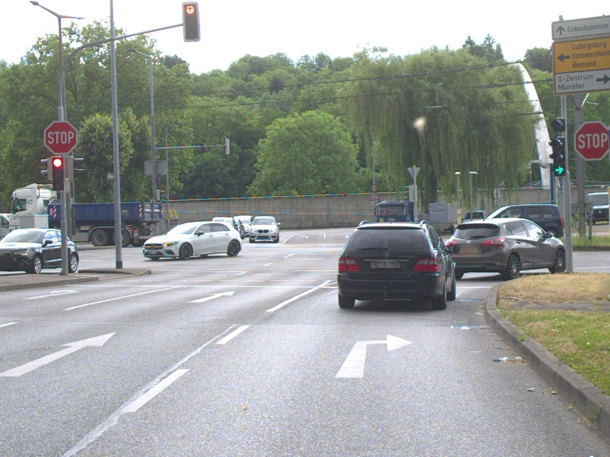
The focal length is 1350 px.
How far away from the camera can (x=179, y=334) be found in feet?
56.3

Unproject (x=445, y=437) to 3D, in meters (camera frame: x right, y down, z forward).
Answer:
(0.95, 1.41, 9.15)

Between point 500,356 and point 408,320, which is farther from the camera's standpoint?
point 408,320

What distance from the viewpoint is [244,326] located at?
18563 millimetres

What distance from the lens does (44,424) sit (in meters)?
9.65

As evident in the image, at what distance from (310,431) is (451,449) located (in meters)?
1.09

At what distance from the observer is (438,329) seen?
18.1 m

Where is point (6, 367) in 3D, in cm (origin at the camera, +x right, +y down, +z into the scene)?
(-295, 136, 1325)

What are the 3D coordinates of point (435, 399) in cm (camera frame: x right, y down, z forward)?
(108, 141, 1120)

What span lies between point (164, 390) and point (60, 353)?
11.3 ft

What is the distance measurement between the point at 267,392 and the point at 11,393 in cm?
214

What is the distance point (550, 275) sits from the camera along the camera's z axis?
30628 millimetres

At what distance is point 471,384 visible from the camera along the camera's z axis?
39.2 feet

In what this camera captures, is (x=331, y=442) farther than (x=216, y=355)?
No

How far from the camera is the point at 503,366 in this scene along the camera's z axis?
13.4 metres

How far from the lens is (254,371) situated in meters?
12.7

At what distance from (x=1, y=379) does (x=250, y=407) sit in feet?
9.57

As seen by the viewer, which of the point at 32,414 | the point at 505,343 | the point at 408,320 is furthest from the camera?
the point at 408,320

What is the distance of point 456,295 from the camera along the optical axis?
25.1 metres

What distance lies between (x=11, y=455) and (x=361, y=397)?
3.50 meters

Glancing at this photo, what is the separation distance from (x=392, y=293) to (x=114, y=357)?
26.5 ft

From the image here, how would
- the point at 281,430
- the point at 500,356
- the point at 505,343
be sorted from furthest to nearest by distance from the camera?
the point at 505,343
the point at 500,356
the point at 281,430

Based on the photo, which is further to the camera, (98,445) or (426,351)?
(426,351)
